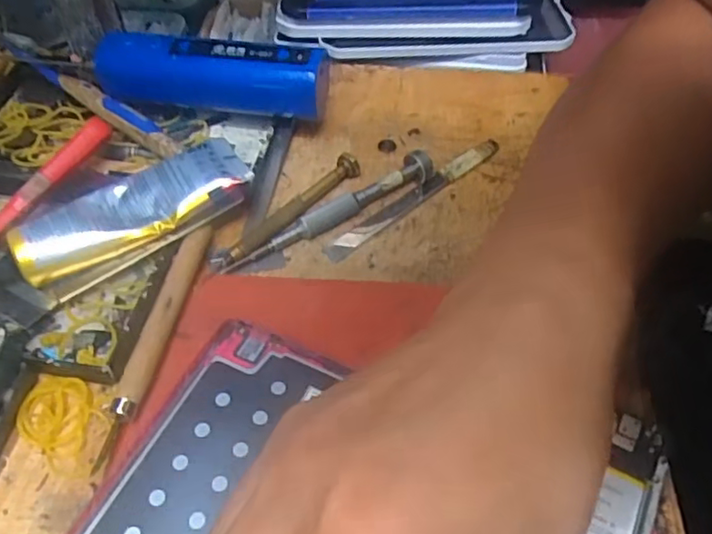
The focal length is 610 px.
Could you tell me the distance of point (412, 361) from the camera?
180 mm

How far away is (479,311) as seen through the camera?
0.189 meters

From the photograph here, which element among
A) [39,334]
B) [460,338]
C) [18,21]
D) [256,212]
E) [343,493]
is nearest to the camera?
[343,493]

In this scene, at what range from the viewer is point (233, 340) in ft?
0.876

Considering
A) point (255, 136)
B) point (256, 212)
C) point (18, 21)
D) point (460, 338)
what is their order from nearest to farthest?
point (460, 338)
point (256, 212)
point (255, 136)
point (18, 21)

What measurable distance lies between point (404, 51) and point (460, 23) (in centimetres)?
4.0

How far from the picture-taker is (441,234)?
321mm

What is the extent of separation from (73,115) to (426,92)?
0.220 metres

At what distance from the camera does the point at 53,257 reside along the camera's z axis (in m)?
0.268

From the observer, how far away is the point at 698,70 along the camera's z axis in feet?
0.914

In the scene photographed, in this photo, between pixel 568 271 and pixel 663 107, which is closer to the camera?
pixel 568 271

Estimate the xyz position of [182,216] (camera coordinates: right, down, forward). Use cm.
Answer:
(-8.3, -2.4, 28.6)

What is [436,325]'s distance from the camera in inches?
7.62

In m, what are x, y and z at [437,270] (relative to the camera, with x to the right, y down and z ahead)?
(0.040, 0.002, 0.305)

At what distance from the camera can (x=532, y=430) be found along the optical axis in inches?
6.21

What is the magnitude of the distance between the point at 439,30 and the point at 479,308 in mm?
285

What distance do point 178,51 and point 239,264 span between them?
0.130m

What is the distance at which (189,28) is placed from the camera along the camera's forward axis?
62.2 centimetres

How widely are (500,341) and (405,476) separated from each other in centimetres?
5.0

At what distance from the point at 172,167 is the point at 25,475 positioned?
0.496 ft

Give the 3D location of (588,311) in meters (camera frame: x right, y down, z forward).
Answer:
(0.069, 0.013, 0.187)

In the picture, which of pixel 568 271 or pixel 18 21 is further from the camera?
pixel 18 21

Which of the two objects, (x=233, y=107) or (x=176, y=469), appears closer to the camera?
(x=176, y=469)
